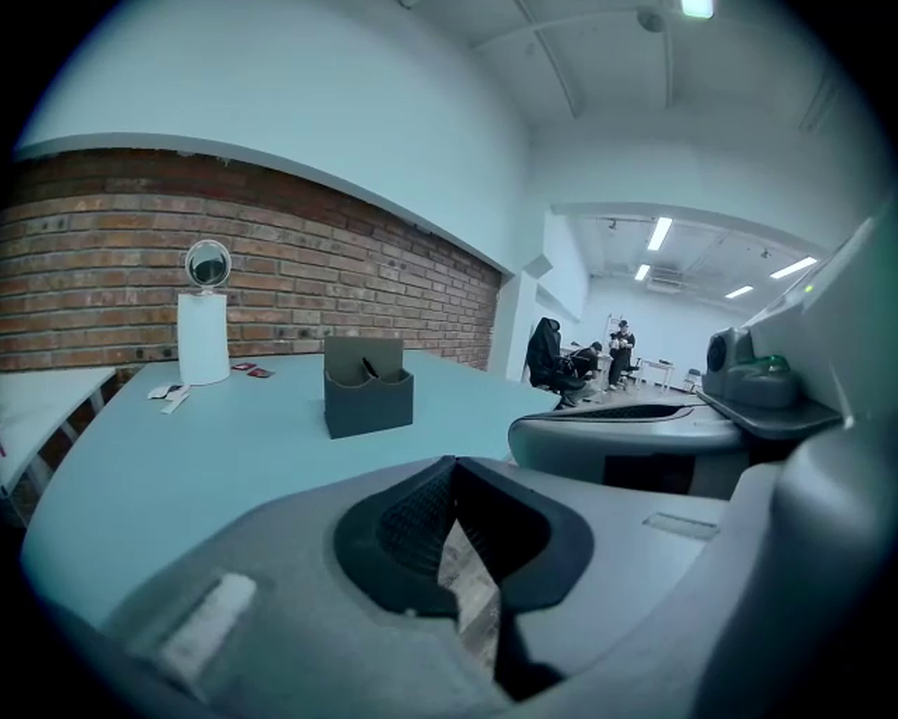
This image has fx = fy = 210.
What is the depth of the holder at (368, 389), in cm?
36.3
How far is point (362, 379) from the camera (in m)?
0.376
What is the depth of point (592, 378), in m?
2.667
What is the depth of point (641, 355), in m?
4.193
